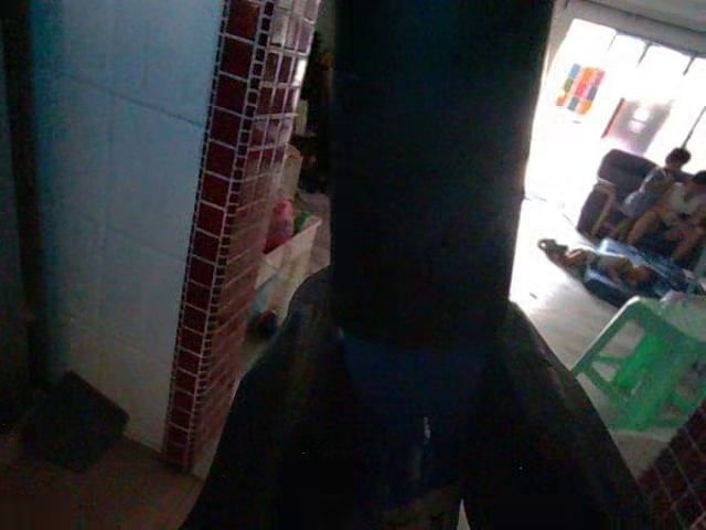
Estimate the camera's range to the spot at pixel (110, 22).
65.6cm.

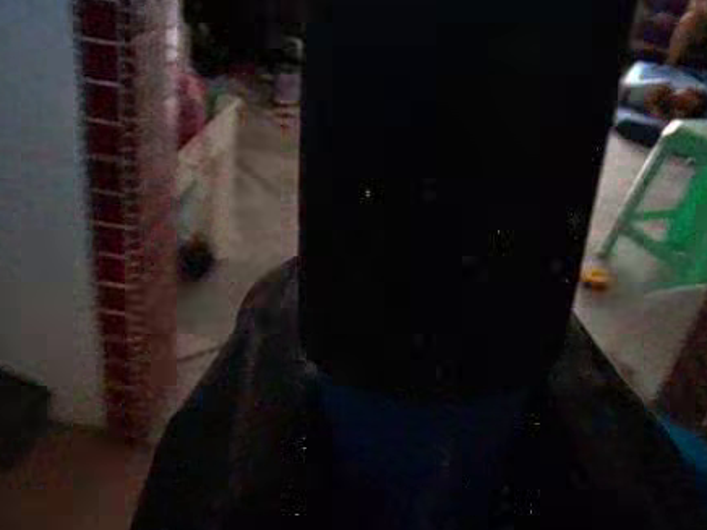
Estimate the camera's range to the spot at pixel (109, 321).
96.2cm.

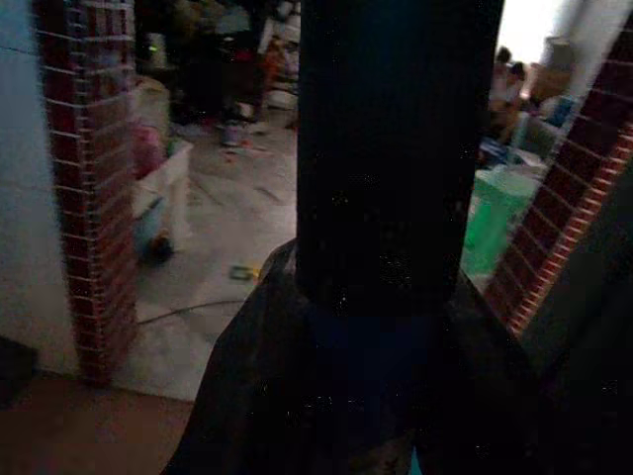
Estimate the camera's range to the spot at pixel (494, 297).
96.1cm.

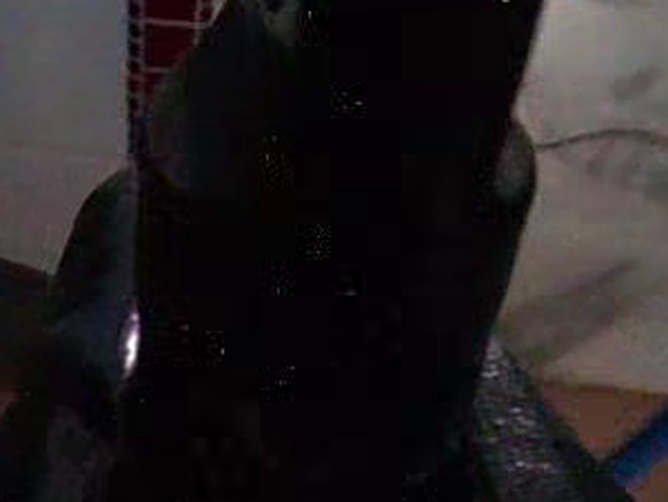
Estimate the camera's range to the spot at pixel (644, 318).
119.8cm.

